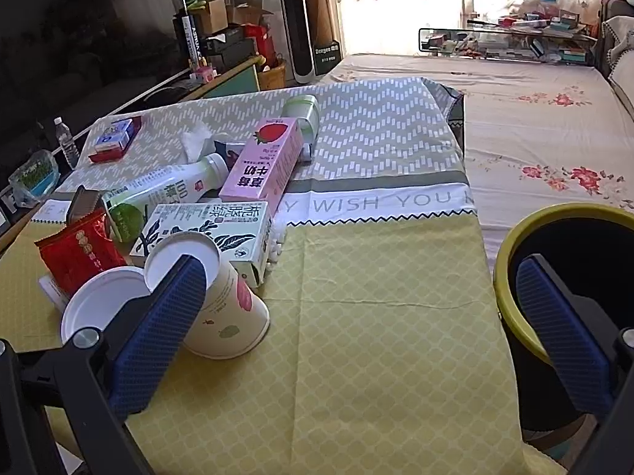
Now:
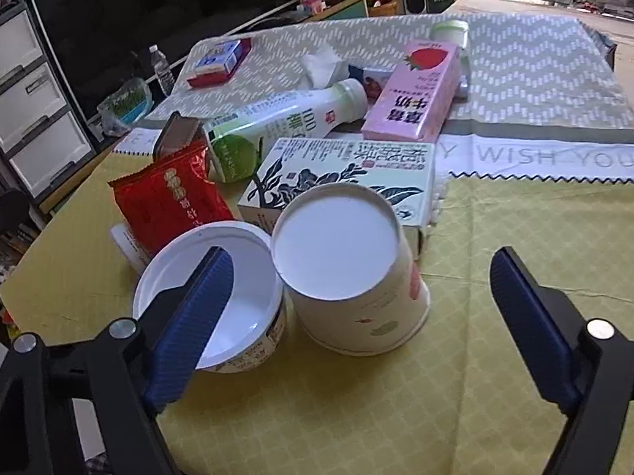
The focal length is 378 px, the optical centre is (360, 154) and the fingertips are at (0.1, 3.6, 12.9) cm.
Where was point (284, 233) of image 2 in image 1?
[151, 269]
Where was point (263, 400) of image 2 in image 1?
[158, 396]
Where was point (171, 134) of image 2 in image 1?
[79, 205]
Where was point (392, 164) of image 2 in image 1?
[235, 219]
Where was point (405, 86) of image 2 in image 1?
[252, 157]
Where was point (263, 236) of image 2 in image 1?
[144, 274]
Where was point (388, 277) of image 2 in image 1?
[212, 288]
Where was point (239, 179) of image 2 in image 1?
[132, 238]
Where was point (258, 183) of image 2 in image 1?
[143, 239]
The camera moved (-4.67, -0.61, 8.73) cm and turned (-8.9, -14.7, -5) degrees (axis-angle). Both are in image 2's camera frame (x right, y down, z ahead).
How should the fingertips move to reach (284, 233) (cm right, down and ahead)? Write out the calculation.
In image 1: (151, 269)
Lens distortion: too large to triangulate
Estimated depth: about 15.1 cm
Right of the camera: about -3.1 cm
Down from the camera: about 3.3 cm
Offset = (right, down, depth) - fingertips = (-3.1, 3.3, 15.1) - (0.1, 3.6, 12.9) = (-3.2, -0.3, 2.2) cm
If I closed now, would that point be between the fingertips? no
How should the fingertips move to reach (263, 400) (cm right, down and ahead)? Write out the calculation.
In image 1: (158, 396)
Lens distortion: too large to triangulate
Estimated depth: about 17.1 cm
Right of the camera: about -5.4 cm
Down from the camera: about 13.6 cm
Offset = (right, down, depth) - fingertips = (-5.4, 13.6, 17.1) - (0.1, 3.6, 12.9) = (-5.5, 10.0, 4.2) cm
If I closed now, would that point be between the fingertips? no
